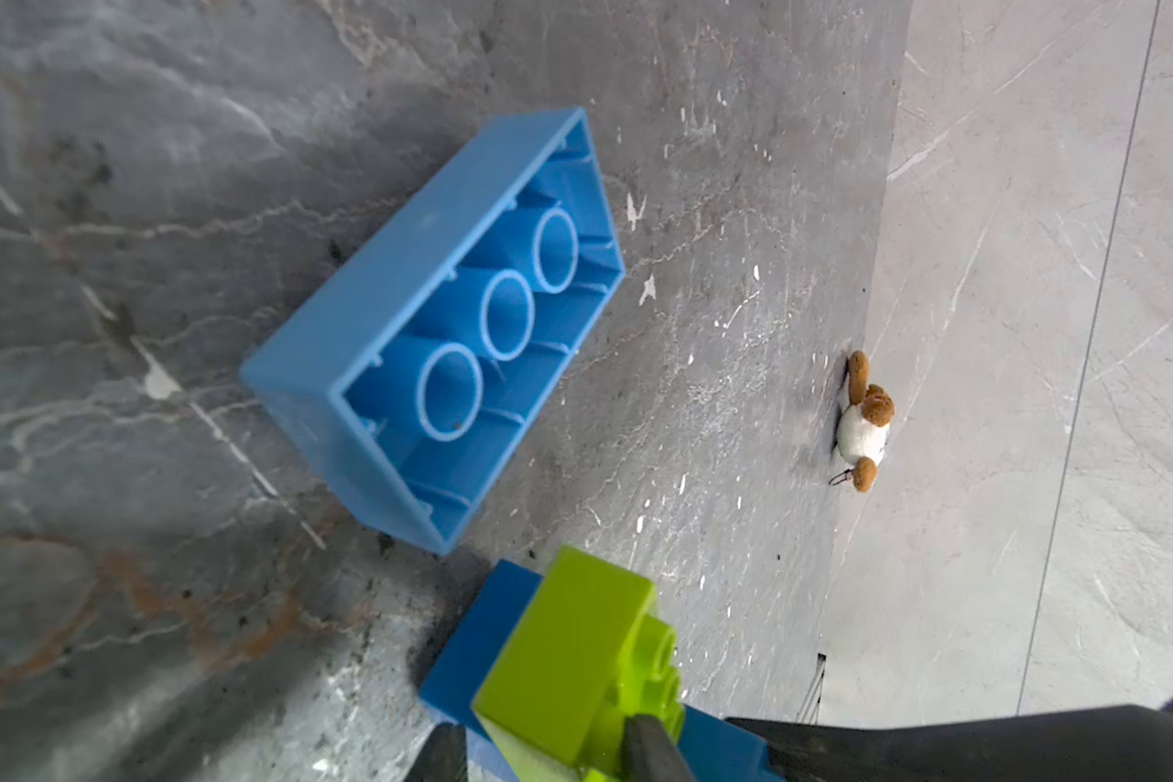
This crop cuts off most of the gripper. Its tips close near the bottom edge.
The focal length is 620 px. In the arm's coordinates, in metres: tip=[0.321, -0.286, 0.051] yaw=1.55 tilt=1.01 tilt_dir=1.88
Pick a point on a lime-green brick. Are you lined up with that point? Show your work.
Lime-green brick: at (586, 660)
Where the gripper would land if lowered vertically: (544, 761)
Error right in the image ≈ 0.008 m
Error up in the image ≈ 0.013 m
Image right, in the arm's axes = (cos(yaw), sin(yaw)) = (cos(1.55), sin(1.55)) = (0.021, 1.000)
Image up, in the arm's axes = (-sin(yaw), cos(yaw)) = (-1.000, 0.021)
Move = error right · image right + error up · image up = 0.008 · (0.021, 1.000) + 0.013 · (-1.000, 0.021) = (-0.013, 0.008) m
New position = tip + move = (0.321, -0.286) + (-0.013, 0.008) = (0.308, -0.278) m
Length of the move = √((-0.013)² + 0.008²) = 0.015 m
Lined up (within 0.02 m)? 0.015 < 0.02, so yes
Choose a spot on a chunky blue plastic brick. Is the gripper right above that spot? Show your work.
Chunky blue plastic brick: at (409, 371)
Where the gripper would land if lowered vertically: (544, 761)
Error right in the image ≈ -0.013 m
Error up in the image ≈ 0.058 m
Image right, in the arm's axes = (cos(yaw), sin(yaw)) = (cos(1.55), sin(1.55)) = (0.021, 1.000)
Image up, in the arm's axes = (-sin(yaw), cos(yaw)) = (-1.000, 0.021)
Move = error right · image right + error up · image up = -0.013 · (0.021, 1.000) + 0.058 · (-1.000, 0.021) = (-0.058, -0.012) m
New position = tip + move = (0.321, -0.286) + (-0.058, -0.012) = (0.263, -0.298) m
Length of the move = √((-0.058)² + (-0.012)²) = 0.059 m
Lined up (within 0.02 m)? 0.059 ≥ 0.02, so no
